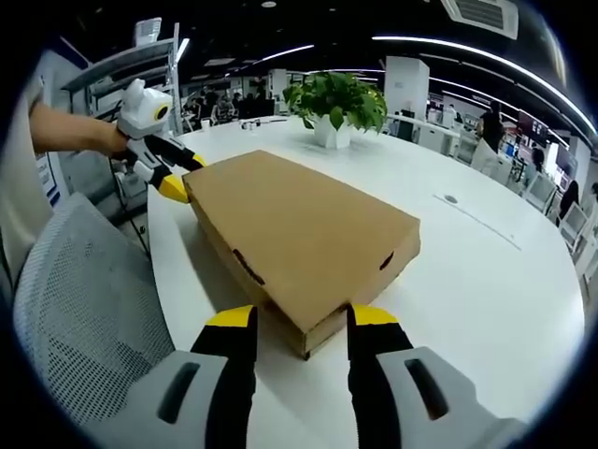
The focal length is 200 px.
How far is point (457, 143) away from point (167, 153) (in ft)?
11.406

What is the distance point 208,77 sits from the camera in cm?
481.1

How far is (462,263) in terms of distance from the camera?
23.1cm

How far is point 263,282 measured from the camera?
0.112 meters

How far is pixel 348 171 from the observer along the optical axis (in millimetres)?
500

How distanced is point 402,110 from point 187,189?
5317 mm

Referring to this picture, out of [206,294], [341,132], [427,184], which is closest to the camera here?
[206,294]

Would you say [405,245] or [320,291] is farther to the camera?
[405,245]

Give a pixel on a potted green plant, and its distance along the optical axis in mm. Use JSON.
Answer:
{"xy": [336, 98], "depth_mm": 534}

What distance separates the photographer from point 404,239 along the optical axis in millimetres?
142

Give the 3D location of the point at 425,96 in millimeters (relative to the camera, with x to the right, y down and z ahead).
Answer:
(3537, -3506, 3880)

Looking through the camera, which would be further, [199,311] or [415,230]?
[199,311]

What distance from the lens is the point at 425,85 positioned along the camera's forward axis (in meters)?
3.686

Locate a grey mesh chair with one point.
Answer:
(84, 290)

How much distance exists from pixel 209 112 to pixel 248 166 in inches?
224.32

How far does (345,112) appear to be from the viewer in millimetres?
561

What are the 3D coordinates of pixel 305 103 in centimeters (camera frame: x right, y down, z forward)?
(1.7, -39.5, 57.7)

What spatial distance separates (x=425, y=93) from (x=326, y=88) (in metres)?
5.757

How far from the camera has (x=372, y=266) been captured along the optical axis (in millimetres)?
122
